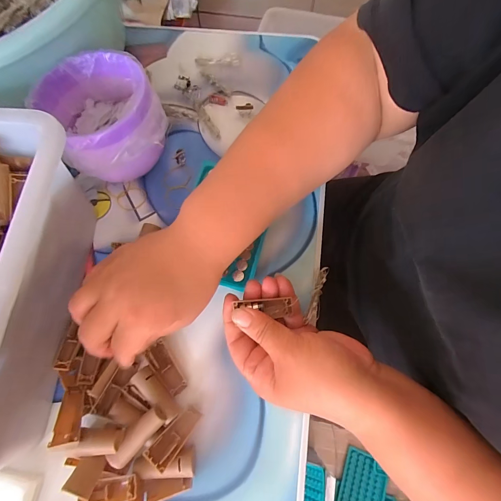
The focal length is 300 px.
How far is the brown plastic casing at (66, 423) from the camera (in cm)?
24.7
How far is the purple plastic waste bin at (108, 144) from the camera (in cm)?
31.5
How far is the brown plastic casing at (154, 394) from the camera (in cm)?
25.5
